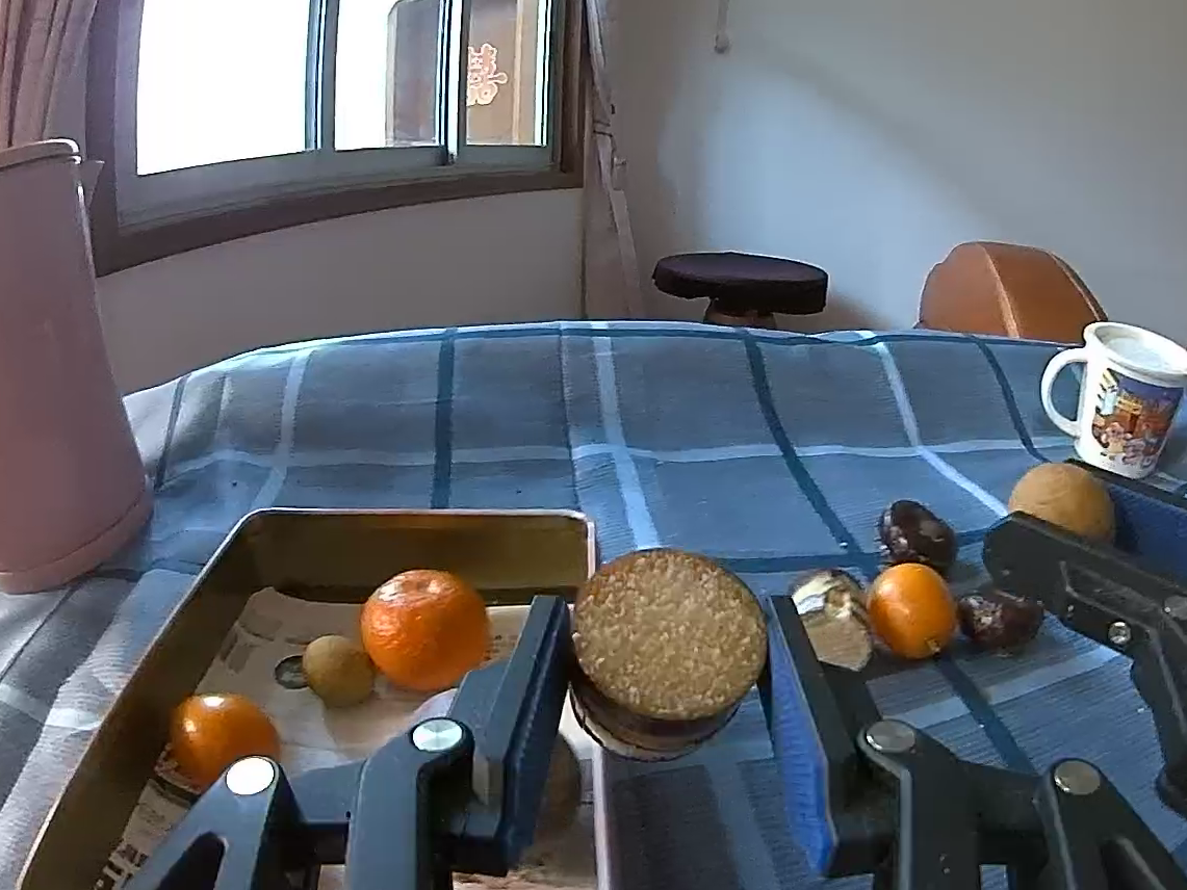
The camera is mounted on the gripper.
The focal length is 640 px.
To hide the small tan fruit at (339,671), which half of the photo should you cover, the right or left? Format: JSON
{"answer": "left"}
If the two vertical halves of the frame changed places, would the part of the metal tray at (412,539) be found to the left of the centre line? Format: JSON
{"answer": "no"}
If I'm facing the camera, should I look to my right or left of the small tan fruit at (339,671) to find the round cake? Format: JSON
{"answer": "left"}
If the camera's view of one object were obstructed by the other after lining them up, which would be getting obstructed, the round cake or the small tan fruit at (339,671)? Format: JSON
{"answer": "the small tan fruit"}
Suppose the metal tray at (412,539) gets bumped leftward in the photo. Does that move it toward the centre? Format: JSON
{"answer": "no"}
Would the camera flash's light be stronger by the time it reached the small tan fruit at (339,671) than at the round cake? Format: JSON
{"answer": "no"}
